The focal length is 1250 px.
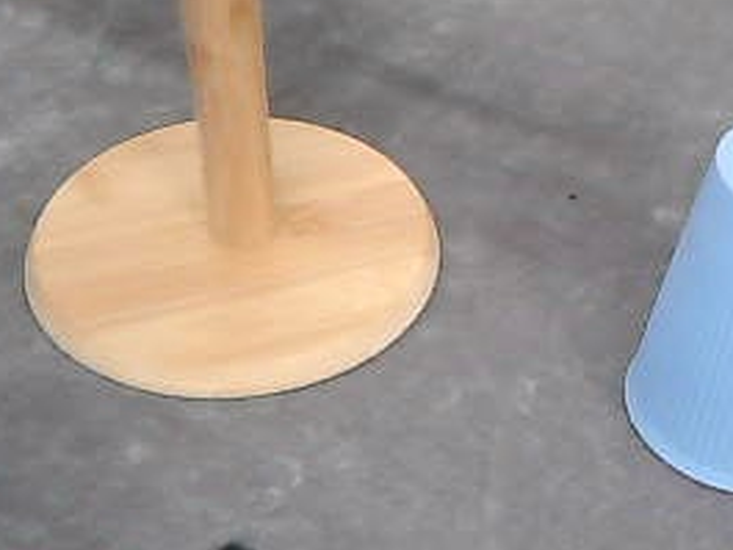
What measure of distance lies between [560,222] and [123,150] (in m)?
0.17

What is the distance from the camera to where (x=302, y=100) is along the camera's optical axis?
1.874 feet

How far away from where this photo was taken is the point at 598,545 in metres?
0.39

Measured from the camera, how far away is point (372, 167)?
51.5 cm

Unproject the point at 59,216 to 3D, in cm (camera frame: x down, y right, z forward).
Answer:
(-2.1, -11.1, 48.6)

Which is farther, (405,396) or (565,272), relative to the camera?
(565,272)

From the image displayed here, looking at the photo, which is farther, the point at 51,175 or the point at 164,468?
the point at 51,175

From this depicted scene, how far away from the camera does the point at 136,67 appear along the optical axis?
1.929 feet

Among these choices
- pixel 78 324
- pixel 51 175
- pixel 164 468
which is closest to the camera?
pixel 164 468

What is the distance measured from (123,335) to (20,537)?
7.7cm

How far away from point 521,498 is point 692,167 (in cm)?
20.1

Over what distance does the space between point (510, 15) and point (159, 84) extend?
0.577ft

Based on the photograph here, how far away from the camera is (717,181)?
36.7 centimetres

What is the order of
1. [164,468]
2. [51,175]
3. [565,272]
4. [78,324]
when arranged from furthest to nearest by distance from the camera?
1. [51,175]
2. [565,272]
3. [78,324]
4. [164,468]

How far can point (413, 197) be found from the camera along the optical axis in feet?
1.65

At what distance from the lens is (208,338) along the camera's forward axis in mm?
447

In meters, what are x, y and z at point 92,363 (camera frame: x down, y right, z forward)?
(0.030, -0.092, 0.447)

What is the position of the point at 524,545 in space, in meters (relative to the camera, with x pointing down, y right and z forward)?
(0.086, 0.050, 0.394)

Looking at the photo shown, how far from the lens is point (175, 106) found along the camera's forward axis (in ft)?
1.86

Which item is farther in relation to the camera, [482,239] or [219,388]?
[482,239]

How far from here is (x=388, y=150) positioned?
545 mm

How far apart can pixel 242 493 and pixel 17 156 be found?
0.661 feet

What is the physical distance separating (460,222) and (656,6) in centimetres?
20.4
